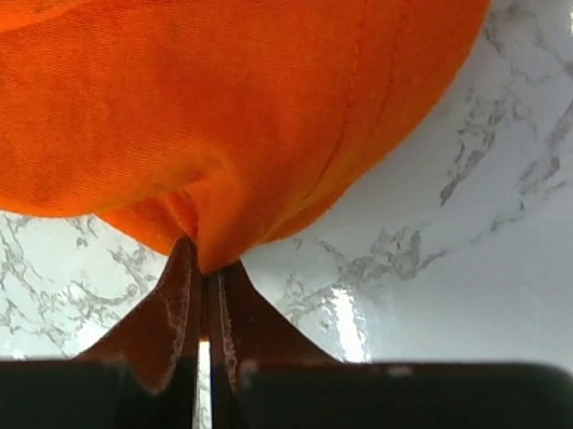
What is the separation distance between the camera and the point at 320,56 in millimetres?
106

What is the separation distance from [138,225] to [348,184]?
55 millimetres

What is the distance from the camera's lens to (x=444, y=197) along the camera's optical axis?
0.125 metres

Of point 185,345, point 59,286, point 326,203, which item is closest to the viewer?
point 185,345

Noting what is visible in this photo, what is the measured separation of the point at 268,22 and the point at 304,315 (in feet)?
0.262

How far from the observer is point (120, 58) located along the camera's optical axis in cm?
11.8

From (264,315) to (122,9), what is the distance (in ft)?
0.224

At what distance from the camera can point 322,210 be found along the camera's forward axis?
0.133 meters

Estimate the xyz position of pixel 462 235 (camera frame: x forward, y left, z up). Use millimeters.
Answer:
(129, -37, -4)

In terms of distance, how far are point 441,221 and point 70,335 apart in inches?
5.25

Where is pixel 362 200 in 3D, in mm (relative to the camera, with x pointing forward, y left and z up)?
(132, -16, 3)

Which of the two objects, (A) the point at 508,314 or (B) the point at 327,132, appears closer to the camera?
(B) the point at 327,132

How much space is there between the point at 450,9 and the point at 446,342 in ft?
0.265

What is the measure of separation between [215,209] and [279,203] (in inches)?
0.57

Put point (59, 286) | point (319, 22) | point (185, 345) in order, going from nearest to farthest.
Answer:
point (185, 345) → point (319, 22) → point (59, 286)

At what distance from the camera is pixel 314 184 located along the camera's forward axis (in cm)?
12.0

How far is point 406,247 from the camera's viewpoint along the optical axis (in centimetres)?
13.5

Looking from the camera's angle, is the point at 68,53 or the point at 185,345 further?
the point at 68,53

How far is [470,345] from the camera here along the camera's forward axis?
0.474ft

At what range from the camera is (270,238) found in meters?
0.138

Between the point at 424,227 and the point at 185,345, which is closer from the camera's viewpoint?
the point at 185,345

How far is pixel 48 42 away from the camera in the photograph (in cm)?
12.1

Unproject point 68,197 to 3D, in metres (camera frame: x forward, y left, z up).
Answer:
(0.131, 0.051, 0.004)
